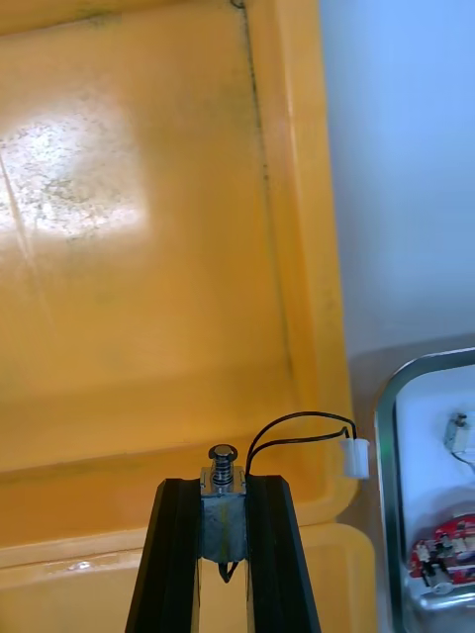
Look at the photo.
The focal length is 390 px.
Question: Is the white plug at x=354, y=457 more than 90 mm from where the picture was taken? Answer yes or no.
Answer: Yes

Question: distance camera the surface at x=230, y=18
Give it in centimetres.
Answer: 20.6 cm

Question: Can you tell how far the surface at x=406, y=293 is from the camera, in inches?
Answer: 9.9 in

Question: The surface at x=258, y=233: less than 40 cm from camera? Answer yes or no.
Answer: Yes

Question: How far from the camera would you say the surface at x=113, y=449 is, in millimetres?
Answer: 280 mm

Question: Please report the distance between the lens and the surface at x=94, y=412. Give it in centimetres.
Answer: 27.2 cm

